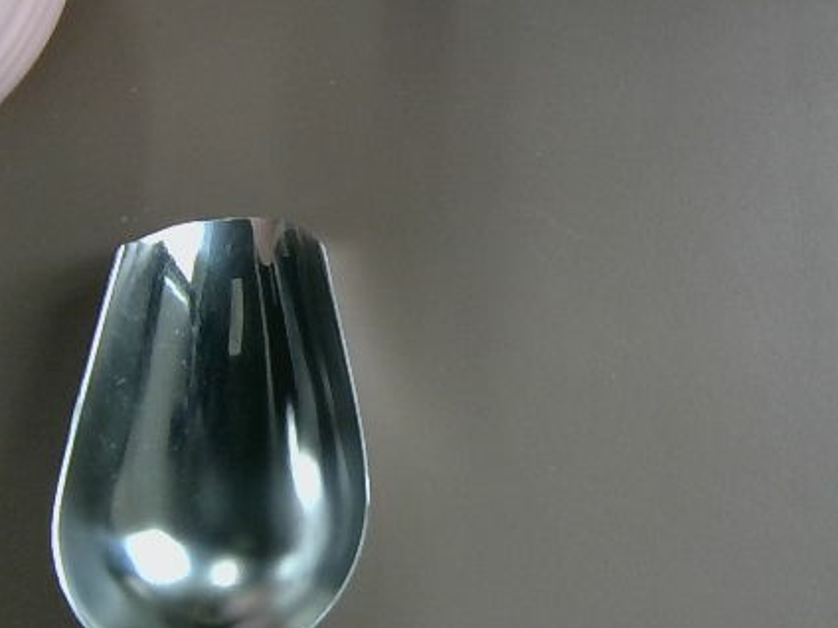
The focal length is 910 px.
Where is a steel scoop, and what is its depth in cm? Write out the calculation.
Location: (212, 459)
Opposite edges: (68, 440), (367, 507)
Apparent span = √((367 − 68)² + (507 − 440)²) = 306 px
Actual span ≈ 9.7 cm
Distance = focal length × actual span / apparent span = 910 × 9.7 / 306 = 28.8 cm
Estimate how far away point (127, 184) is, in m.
0.325
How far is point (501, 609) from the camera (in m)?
0.320
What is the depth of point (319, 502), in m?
0.294
